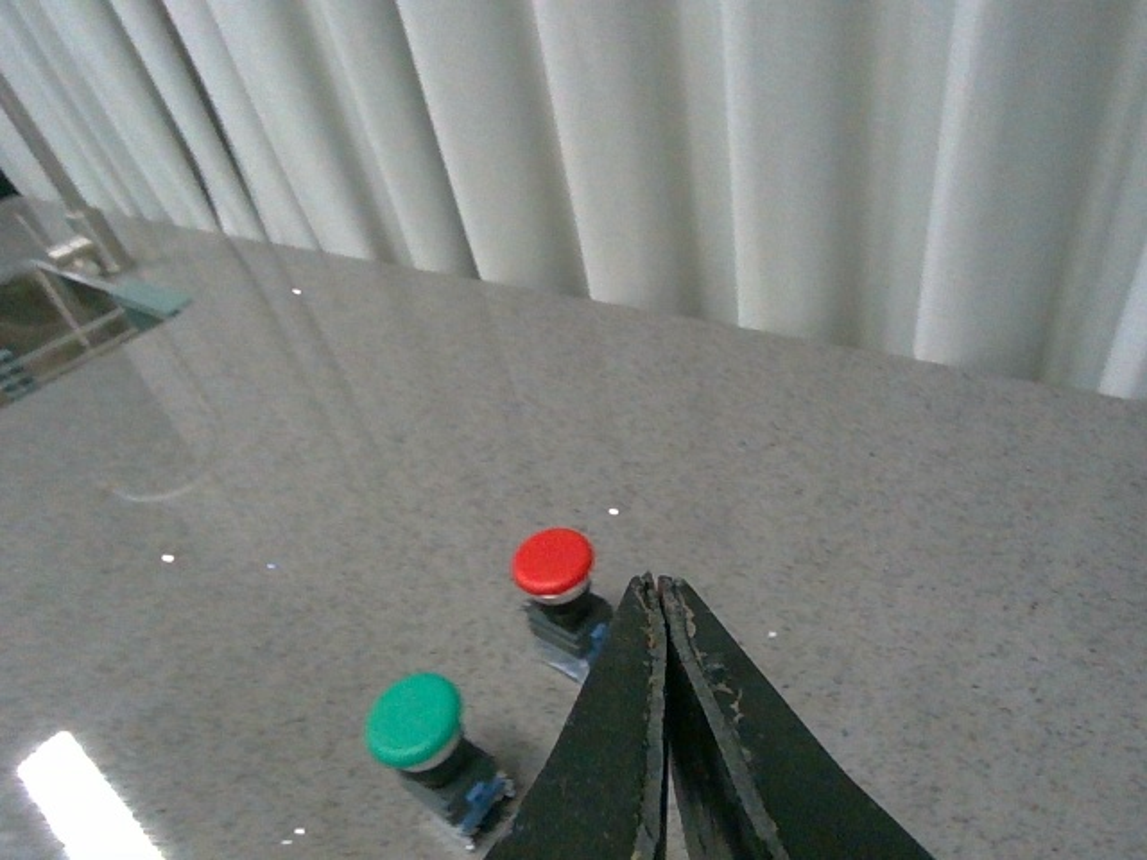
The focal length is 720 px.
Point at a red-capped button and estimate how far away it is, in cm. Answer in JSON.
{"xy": [551, 565], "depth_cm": 31.5}
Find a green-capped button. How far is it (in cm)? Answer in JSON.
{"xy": [416, 717], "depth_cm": 26.9}
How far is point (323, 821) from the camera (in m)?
0.326
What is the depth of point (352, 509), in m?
0.501
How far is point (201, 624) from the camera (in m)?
0.443
